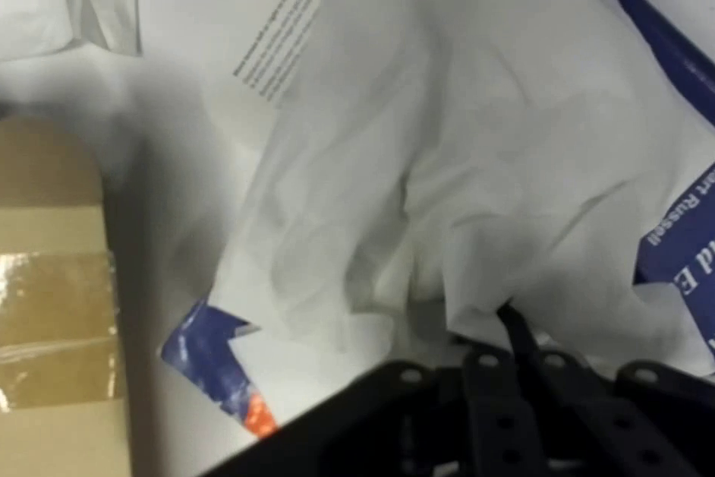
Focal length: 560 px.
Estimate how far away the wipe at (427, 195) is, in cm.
15.8
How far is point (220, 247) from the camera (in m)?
0.23
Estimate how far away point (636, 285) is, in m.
0.17
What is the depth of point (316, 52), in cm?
15.0
